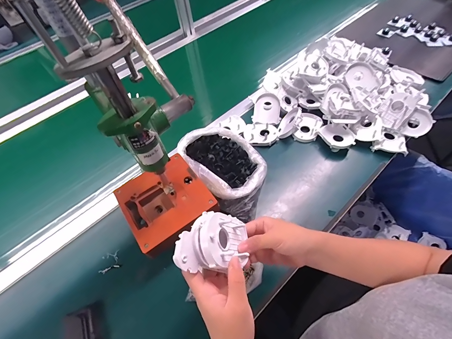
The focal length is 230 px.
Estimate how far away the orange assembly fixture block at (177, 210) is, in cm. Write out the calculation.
Endpoints: (132, 232), (204, 184)
Actual size ≈ 16.9 cm
Apparent size = sqrt((204 - 132)^2 + (232 - 184)^2) = 87 px
Distance = focal length * actual size / apparent size = 230 * 16.9 / 87 = 44.7 cm
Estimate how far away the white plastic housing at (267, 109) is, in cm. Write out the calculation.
Endpoints: (266, 92), (266, 123)
Actual size ≈ 8.2 cm
Apparent size = 123 - 92 = 31 px
Distance = focal length * actual size / apparent size = 230 * 8.2 / 31 = 60.8 cm
